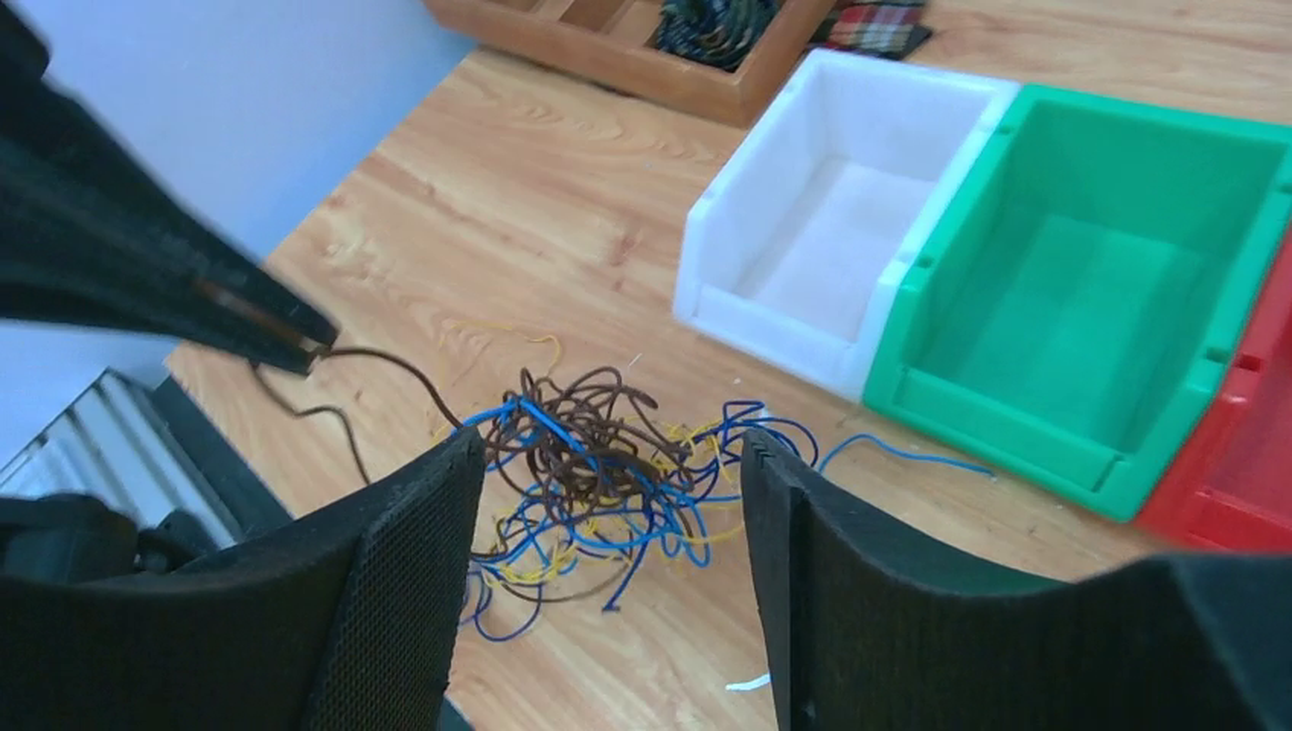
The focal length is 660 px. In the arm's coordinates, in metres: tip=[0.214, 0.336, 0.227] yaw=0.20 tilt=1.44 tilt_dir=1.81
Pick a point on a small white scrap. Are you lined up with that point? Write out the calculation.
Small white scrap: pixel (738, 686)
Where the gripper would land if lowered straight down: (757, 626)
Error right in the image ≈ -0.011 m
Error up in the image ≈ -0.026 m
Image right, in the arm's axes = (cos(yaw), sin(yaw)) = (cos(0.20), sin(0.20)) = (0.980, 0.199)
Image up, in the arm's axes = (-sin(yaw), cos(yaw)) = (-0.199, 0.980)
Move = error right * image right + error up * image up = -0.011 * (0.980, 0.199) + (-0.026) * (-0.199, 0.980) = (-0.006, -0.028) m
Target = tip + move = (0.214, 0.336) + (-0.006, -0.028) = (0.208, 0.308) m
Length of the move = sqrt((-0.006)^2 + (-0.028)^2) = 0.029 m
Lined up (within 0.02 m)? 0.029 >= 0.02, so no
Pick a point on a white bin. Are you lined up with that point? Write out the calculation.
White bin: pixel (818, 209)
Where the gripper would land if lowered straight down: (757, 626)
Error right in the image ≈ 0.066 m
Error up in the image ≈ 0.256 m
Image right, in the arm's axes = (cos(yaw), sin(yaw)) = (cos(0.20), sin(0.20)) = (0.980, 0.199)
Image up, in the arm's axes = (-sin(yaw), cos(yaw)) = (-0.199, 0.980)
Move = error right * image right + error up * image up = 0.066 * (0.980, 0.199) + 0.256 * (-0.199, 0.980) = (0.014, 0.264) m
Target = tip + move = (0.214, 0.336) + (0.014, 0.264) = (0.228, 0.600) m
Length of the move = sqrt(0.014^2 + 0.264^2) = 0.264 m
Lined up (within 0.02 m)? 0.264 >= 0.02, so no
